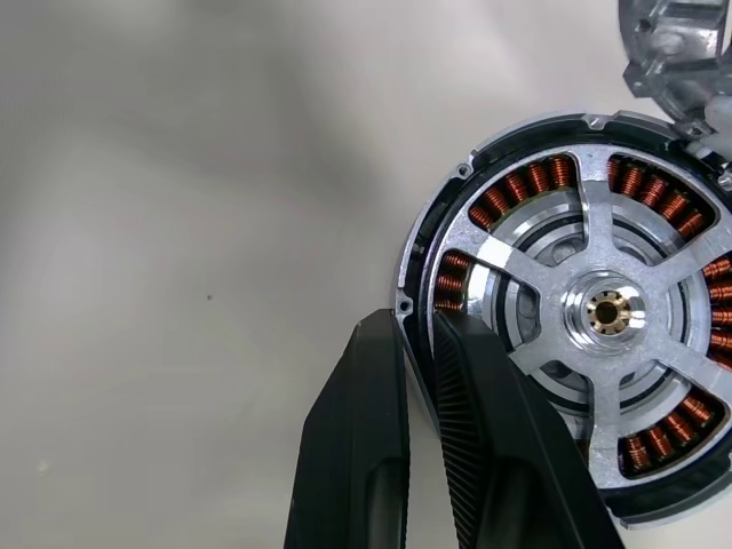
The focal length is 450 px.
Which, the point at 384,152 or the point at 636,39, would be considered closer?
the point at 636,39

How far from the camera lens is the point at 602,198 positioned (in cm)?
9.5

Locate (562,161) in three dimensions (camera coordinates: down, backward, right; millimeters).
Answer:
(-25, -100, 45)

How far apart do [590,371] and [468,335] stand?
0.109 feet

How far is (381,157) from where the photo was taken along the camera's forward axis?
0.13 m

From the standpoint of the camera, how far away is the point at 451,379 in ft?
0.26

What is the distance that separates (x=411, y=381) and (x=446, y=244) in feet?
0.11

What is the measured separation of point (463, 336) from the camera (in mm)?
80

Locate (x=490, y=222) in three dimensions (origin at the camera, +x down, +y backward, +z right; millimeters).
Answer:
(-11, -102, 29)

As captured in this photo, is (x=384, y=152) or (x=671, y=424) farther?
(x=384, y=152)

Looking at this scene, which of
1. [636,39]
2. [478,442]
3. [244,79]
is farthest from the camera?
[244,79]

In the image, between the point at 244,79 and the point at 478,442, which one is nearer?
the point at 478,442

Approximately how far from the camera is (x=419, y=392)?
10.8cm

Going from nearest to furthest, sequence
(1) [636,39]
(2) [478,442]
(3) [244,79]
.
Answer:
(2) [478,442] < (1) [636,39] < (3) [244,79]

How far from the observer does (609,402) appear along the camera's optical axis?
0.305 feet

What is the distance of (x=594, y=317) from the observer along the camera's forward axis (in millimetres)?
93

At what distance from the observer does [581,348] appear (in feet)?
0.31

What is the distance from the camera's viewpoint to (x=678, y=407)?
0.09 metres

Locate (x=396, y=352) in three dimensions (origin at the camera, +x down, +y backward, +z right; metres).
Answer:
(0.013, -0.077, 0.006)

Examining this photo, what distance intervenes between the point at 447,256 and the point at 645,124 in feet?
0.17

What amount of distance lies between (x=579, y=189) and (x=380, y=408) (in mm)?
67
